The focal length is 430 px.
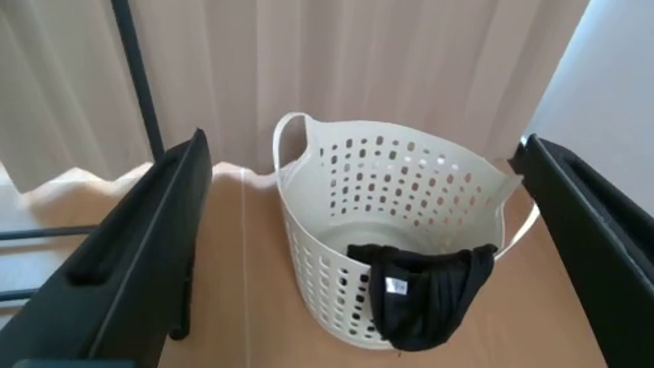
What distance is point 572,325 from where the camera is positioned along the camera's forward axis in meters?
0.95

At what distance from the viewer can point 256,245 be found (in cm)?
106.2

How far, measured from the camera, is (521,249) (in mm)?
1094

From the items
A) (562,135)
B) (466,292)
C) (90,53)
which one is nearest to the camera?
(466,292)

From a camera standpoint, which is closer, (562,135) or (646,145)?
(646,145)

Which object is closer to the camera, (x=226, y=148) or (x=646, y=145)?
(x=646, y=145)

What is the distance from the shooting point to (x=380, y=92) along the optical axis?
1082mm

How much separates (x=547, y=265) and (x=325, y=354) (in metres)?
0.61

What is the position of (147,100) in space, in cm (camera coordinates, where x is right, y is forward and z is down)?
(-30.1, 71.1, -14.0)

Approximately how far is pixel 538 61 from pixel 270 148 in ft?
2.42

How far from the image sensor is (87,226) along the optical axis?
1.05m

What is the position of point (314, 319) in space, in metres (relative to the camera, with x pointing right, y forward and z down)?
(-0.026, 0.930, 0.293)

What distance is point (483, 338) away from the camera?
0.92m

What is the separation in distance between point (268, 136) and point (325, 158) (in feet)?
0.84

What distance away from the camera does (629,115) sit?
0.90m

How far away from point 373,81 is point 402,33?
136 mm

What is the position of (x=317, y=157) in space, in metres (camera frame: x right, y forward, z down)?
(-0.020, 0.898, -0.057)

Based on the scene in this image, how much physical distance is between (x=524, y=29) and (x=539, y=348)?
0.74 m

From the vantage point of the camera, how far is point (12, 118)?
3.183ft

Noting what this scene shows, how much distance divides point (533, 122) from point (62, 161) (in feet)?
4.25

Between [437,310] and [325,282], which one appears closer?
[437,310]

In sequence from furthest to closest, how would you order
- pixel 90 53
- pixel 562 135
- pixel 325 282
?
pixel 562 135 → pixel 90 53 → pixel 325 282

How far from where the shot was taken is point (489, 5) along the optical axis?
0.95 metres
